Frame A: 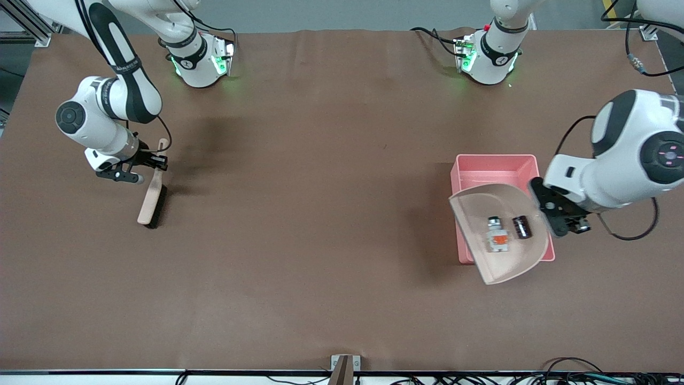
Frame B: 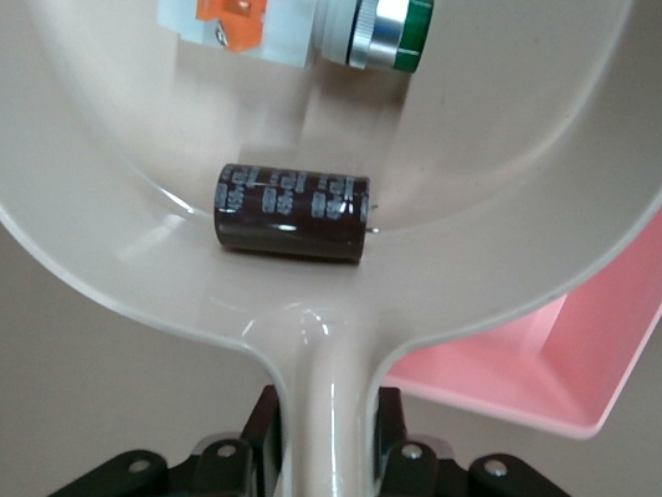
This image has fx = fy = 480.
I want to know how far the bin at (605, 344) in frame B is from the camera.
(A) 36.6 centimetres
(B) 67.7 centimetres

A

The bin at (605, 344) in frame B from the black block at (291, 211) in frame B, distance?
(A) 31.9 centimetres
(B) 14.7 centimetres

A

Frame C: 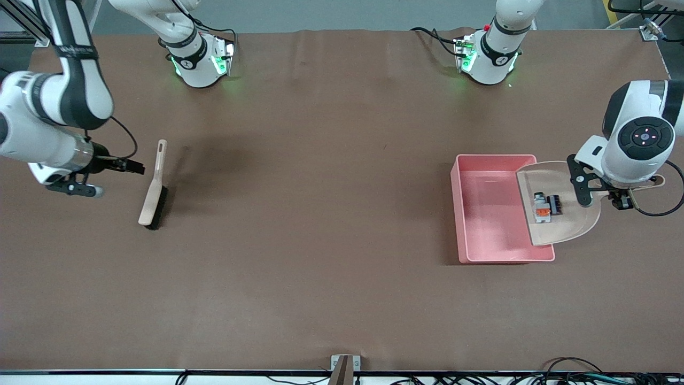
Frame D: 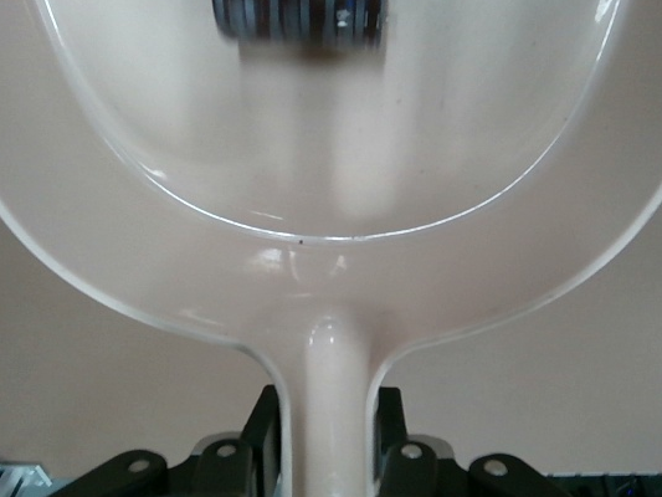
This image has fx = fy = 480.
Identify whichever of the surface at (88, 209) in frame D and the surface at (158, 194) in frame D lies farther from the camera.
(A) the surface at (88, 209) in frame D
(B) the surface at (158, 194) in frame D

B

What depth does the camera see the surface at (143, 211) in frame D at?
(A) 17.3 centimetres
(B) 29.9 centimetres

A

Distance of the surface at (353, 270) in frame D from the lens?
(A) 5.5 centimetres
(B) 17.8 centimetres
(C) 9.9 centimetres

B

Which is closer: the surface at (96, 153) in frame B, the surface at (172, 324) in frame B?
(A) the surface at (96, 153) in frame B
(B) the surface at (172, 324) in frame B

B

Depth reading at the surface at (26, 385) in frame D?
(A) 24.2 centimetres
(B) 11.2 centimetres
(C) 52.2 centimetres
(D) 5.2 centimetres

C

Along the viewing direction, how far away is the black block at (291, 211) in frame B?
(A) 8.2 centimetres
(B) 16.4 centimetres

B

